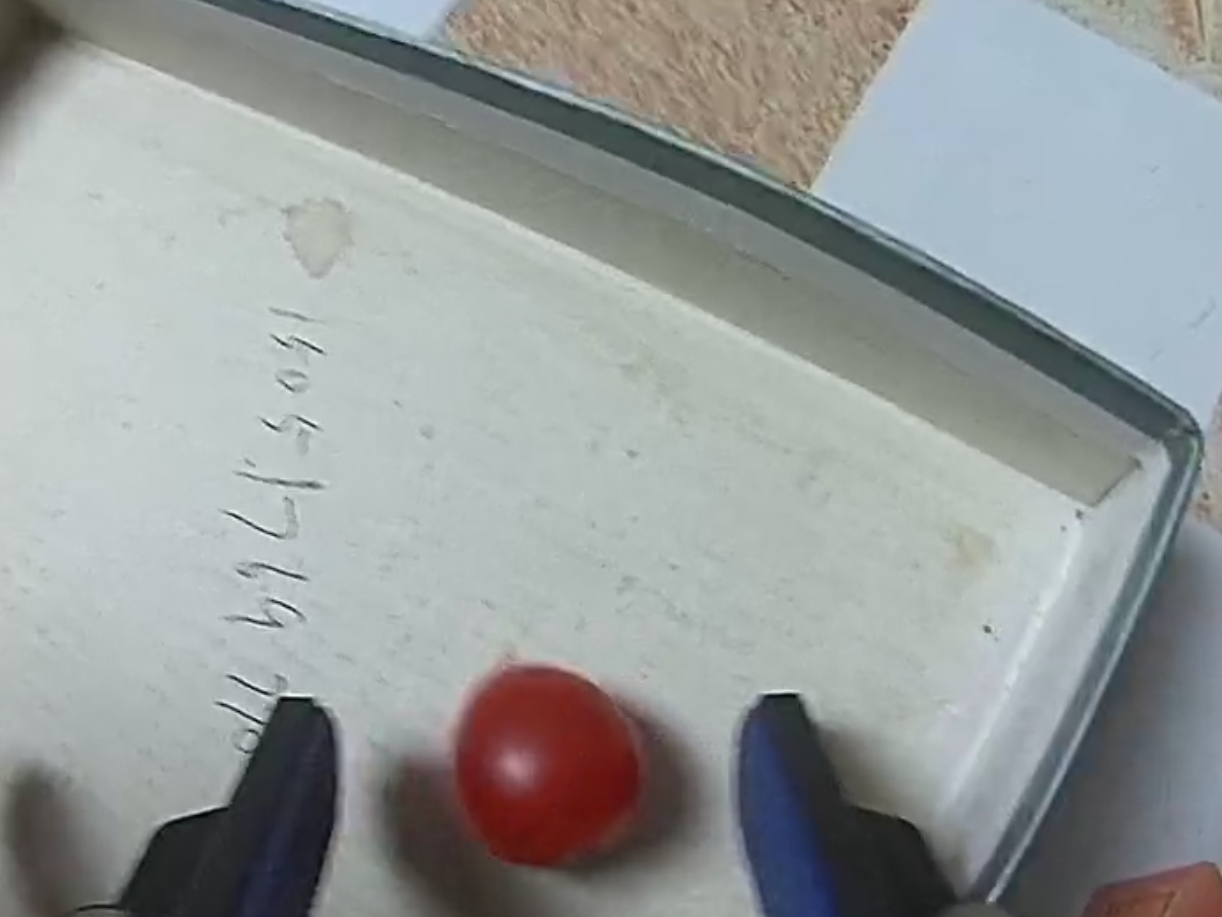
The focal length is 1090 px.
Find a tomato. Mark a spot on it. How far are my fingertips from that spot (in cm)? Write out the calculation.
Where the fingertips would meet: pixel (541, 754), depth ≈ 12.9 cm
Tomato: pixel (543, 750), depth ≈ 11.6 cm
Forward = object depth − fingertip depth = 11.6 − 12.9 = -1.3 cm
Right of the fingertips ≈ 0.0 cm
Down from the fingertips ≈ -0.4 cm
Distance = √(forward² + right² + down²) = √((-1.3)² + 0.0² + (-0.4)²) = 1.4 cm
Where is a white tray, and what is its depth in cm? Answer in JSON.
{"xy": [113, 258], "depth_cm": 16.4}
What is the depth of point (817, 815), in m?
0.096
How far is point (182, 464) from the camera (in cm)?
15.2
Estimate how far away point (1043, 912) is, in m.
0.120
